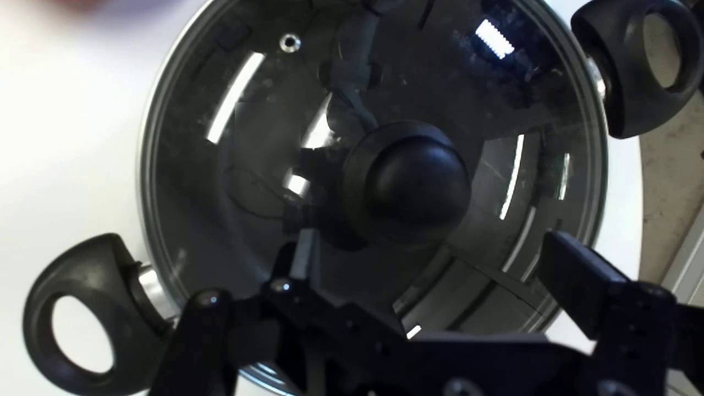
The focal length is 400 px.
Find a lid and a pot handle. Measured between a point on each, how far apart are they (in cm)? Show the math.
Lid: pixel (380, 135), depth ≈ 17.5 cm
Pot handle: pixel (91, 274), depth ≈ 20.3 cm
Offset across the image ≈ 15.7 cm
Depth offset = 20.3 − 17.5 = 2.8 cm
Straight-line distance = √(offset across the image² + depth offset²) = √(15.7² + 2.8²) = 15.9 cm
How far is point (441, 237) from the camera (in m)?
0.176
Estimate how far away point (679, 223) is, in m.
1.272
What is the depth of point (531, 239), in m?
0.252
